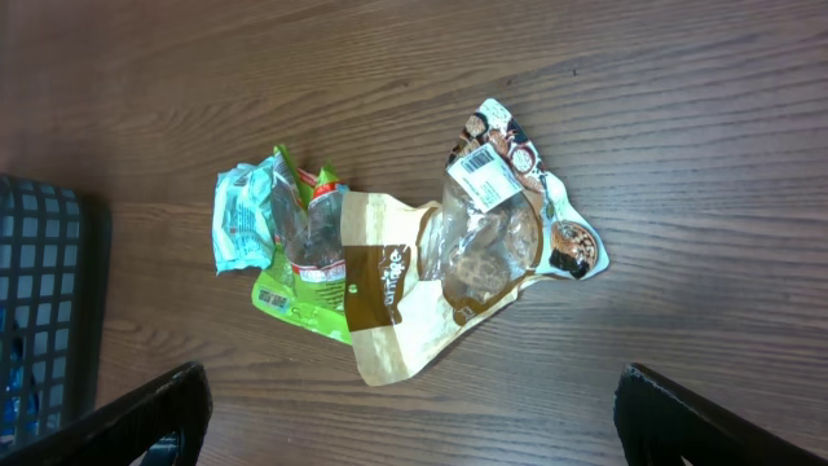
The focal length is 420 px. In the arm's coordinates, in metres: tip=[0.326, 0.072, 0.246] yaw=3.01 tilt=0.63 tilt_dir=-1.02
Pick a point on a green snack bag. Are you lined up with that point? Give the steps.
Green snack bag: pixel (300, 286)
Going straight down, the gripper lands at: (549, 291)
Error right in the image ~ -0.214 m
Error up in the image ~ -0.002 m
Image right, in the arm's axes = (cos(yaw), sin(yaw)) = (cos(3.01), sin(3.01)) = (-0.991, 0.131)
Image up, in the arm's axes = (-sin(yaw), cos(yaw)) = (-0.131, -0.991)
Move = error right * image right + error up * image up = -0.214 * (-0.991, 0.131) + (-0.002) * (-0.131, -0.991) = (0.212, -0.026) m
Goal = tip + move = (0.326, 0.072) + (0.212, -0.026) = (0.538, 0.046) m
Distance to move = sqrt(0.212**2 + (-0.026)**2) = 0.214 m
Lined up (within 0.02 m)? 0.214 >= 0.02, so no
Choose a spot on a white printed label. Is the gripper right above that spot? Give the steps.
White printed label: pixel (481, 172)
Going straight down, the gripper lands at: (549, 291)
Error right in the image ~ -0.043 m
Error up in the image ~ 0.090 m
Image right, in the arm's axes = (cos(yaw), sin(yaw)) = (cos(3.01), sin(3.01)) = (-0.991, 0.131)
Image up, in the arm's axes = (-sin(yaw), cos(yaw)) = (-0.131, -0.991)
Move = error right * image right + error up * image up = -0.043 * (-0.991, 0.131) + 0.090 * (-0.131, -0.991) = (0.031, -0.095) m
Goal = tip + move = (0.326, 0.072) + (0.031, -0.095) = (0.357, -0.023) m
Distance to move = sqrt(0.031**2 + (-0.095)**2) = 0.100 m
Lined up (within 0.02 m)? 0.100 >= 0.02, so no
